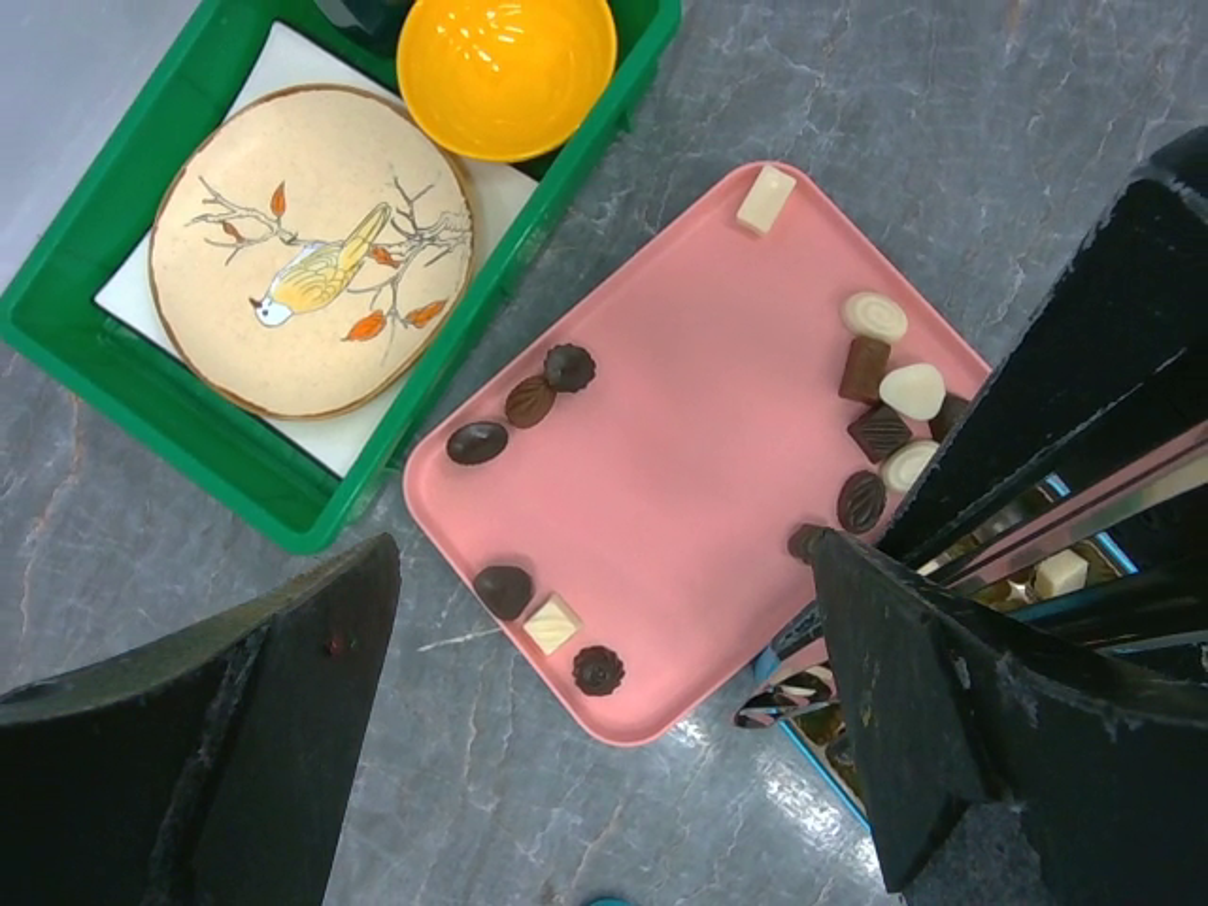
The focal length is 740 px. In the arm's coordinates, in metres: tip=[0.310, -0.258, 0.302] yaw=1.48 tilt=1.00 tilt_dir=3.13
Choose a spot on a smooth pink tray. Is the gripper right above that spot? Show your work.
Smooth pink tray: pixel (652, 501)
Spot straight below the gripper: (671, 542)
Error right in the image ≈ -0.011 m
Error up in the image ≈ 0.024 m
Image right, in the arm's axes = (cos(yaw), sin(yaw)) = (cos(1.48), sin(1.48)) = (0.091, 0.996)
Image up, in the arm's axes = (-sin(yaw), cos(yaw)) = (-0.996, 0.091)
Move = error right × image right + error up × image up = -0.011 × (0.091, 0.996) + 0.024 × (-0.996, 0.091) = (-0.025, -0.009) m
Target = tip + move = (0.310, -0.258) + (-0.025, -0.009) = (0.285, -0.267) m
Length of the move = √((-0.025)² + (-0.009)²) = 0.027 m
Lined up (within 0.02 m)? 0.027 ≥ 0.02, so no
